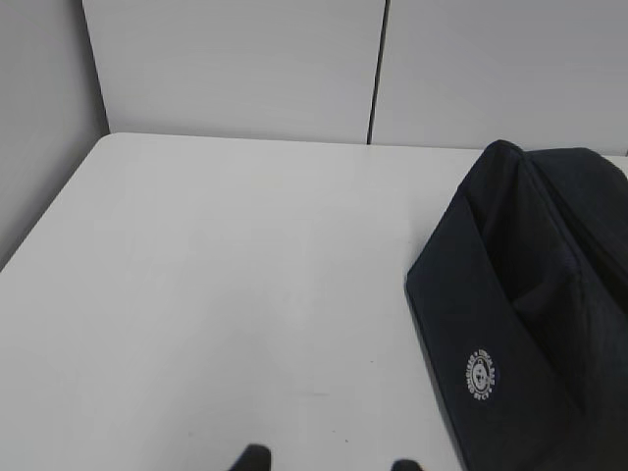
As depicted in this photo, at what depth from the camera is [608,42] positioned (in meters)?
0.656

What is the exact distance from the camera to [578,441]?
273mm

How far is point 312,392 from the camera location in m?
0.415

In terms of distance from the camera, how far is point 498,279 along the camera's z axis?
1.205 feet

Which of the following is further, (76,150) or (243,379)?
(76,150)

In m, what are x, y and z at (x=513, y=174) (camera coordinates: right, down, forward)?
(0.151, -0.034, 0.366)

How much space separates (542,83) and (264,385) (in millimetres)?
572

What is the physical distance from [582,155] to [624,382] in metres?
0.186

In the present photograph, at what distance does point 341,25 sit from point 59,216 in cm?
43.0

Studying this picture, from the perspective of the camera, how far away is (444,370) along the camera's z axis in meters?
0.414

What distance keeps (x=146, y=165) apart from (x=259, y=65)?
0.211 metres

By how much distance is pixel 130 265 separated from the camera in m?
0.524

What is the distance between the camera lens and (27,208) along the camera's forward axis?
23.52 inches

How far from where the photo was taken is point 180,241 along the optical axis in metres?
0.556

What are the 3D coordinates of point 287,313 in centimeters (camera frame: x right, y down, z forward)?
(-2.6, 9.3, 48.0)

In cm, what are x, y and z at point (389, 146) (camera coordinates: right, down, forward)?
(11.6, -11.2, 74.3)

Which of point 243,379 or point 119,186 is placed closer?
point 243,379

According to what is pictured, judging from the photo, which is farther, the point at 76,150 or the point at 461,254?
the point at 76,150

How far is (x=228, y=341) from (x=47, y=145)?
382 millimetres

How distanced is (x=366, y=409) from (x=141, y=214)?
35.7 cm

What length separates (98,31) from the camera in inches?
25.88
